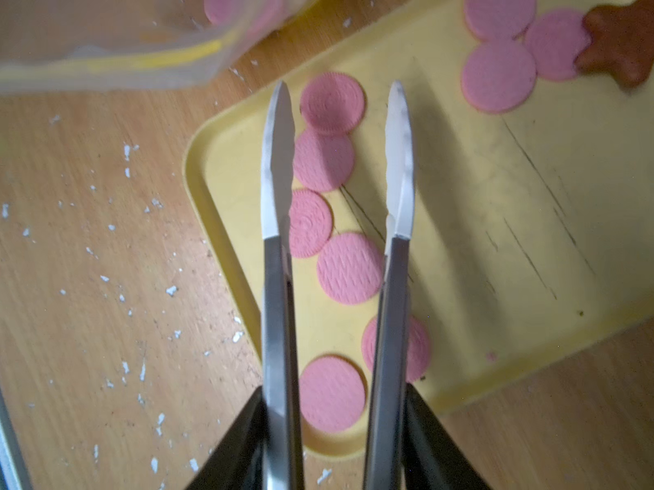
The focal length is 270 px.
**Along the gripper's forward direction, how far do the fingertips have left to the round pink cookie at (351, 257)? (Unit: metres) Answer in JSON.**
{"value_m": 0.094}

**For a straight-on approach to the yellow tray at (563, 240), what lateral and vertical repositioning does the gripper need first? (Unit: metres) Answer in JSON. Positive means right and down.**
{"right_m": 0.143, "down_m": -0.014}

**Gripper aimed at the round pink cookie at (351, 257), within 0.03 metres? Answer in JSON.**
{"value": true}

